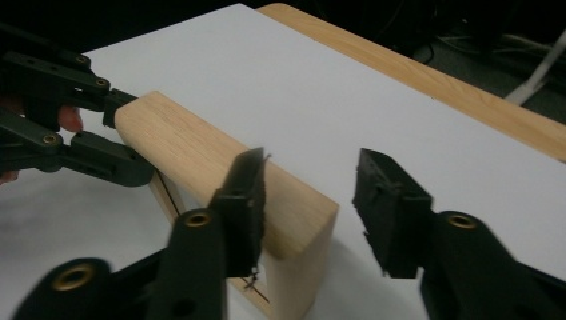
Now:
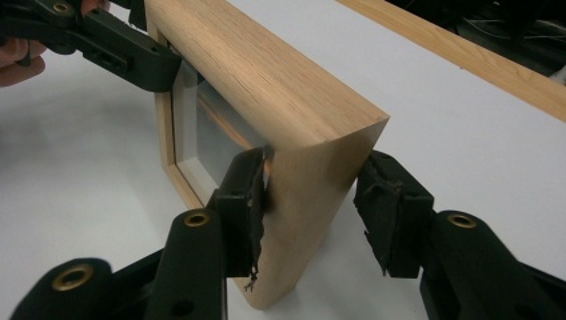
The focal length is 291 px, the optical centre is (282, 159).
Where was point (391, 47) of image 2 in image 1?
[371, 83]
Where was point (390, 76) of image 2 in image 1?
[372, 110]
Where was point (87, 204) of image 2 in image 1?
[125, 242]
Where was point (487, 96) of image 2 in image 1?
[456, 122]
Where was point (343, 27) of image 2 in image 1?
[328, 66]
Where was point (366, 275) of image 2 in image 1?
[366, 284]
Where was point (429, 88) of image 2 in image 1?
[406, 118]
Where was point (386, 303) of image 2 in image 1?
[385, 306]
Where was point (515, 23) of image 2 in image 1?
[483, 39]
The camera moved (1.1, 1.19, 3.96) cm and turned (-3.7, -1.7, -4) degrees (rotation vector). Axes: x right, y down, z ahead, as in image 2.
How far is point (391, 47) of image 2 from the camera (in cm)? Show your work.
Match in image 1: (371, 83)
Lens distortion: small
With the camera's turn undone = (371, 83) rotated by (3.7, 1.7, 4) degrees = (388, 69)
Shift in y = 69 - 47 = 22 px
Pixels from centre = 69 - 159 = -90 px
Depth = (focal length * move down - pixels from centre * move ahead) / shift = (291 * 1.19 - (-90) * 3.96) / 22 = (346.29 - (-356.4)) / 22 = 702.69 / 22 = 31.9 cm
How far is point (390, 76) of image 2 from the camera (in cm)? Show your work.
Match in image 1: (372, 110)
Lens distortion: small
With the camera's turn undone = (372, 110) rotated by (3.7, 1.7, 4) degrees = (387, 97)
Shift in y = 97 - 76 = 21 px
Pixels from centre = 97 - 159 = -62 px
Depth = (focal length * move down - pixels from centre * move ahead) / shift = (291 * 1.19 - (-62) * 3.96) / 21 = (346.29 - (-245.52)) / 21 = 591.81 / 21 = 28.2 cm
